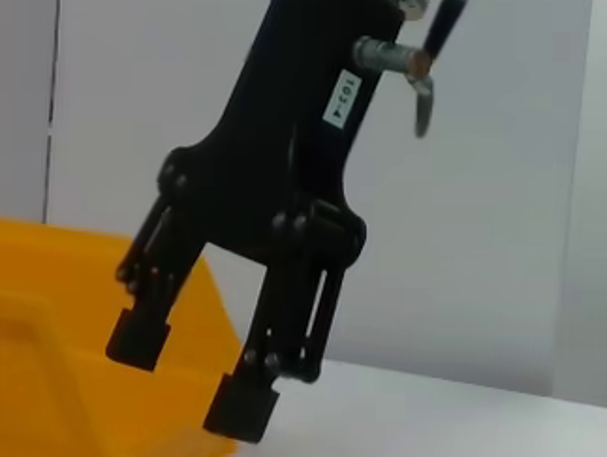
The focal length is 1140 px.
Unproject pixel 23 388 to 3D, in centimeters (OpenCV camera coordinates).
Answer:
(-10.7, 6.1, 44.4)

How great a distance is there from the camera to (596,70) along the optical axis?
2.511 metres

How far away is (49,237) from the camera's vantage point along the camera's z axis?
58.4cm

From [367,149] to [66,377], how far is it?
43.8 cm

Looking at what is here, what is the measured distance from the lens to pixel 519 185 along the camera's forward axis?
2.663ft

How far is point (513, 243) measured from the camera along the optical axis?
81.8cm

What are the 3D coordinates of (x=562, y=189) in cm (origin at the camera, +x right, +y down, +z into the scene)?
(18.2, -2.8, 80.5)

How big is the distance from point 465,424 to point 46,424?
0.337 metres

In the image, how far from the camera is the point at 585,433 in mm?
714

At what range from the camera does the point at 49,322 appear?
0.432m

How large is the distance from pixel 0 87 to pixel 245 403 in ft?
1.479

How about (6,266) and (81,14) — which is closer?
(6,266)

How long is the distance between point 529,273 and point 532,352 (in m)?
0.057

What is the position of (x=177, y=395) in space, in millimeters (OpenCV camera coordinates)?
(-61, 81, 563)

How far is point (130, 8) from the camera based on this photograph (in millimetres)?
859

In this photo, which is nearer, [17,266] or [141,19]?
[17,266]

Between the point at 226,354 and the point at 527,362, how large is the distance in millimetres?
335

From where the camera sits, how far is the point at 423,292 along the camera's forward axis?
838 millimetres

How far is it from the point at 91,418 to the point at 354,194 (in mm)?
435

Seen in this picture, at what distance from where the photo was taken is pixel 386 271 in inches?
33.18
